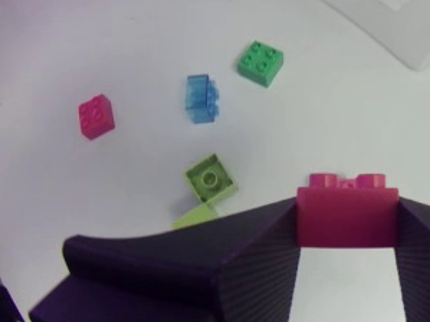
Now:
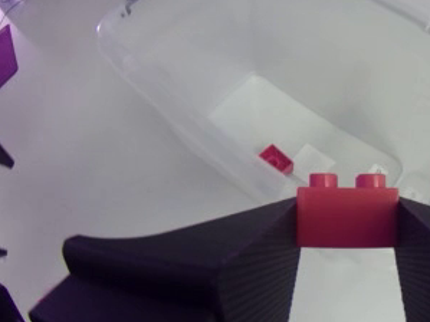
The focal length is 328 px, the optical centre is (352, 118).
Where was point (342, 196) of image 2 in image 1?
on the gripper
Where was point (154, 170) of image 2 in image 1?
out of view
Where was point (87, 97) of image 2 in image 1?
out of view
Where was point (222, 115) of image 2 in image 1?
out of view
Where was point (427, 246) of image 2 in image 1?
on the gripper
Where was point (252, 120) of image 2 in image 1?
out of view
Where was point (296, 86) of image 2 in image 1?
out of view
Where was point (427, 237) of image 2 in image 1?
on the gripper
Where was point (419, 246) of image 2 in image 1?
on the gripper
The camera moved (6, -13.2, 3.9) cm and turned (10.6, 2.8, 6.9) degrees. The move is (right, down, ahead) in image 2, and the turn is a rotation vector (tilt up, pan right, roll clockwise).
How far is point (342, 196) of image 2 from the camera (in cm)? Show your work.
In image 1: it moves with the camera, so can't triangulate
Estimated depth ≈ 9.9 cm
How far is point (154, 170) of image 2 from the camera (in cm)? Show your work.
In image 1: out of view, so can't triangulate
Estimated depth ≈ 31.6 cm
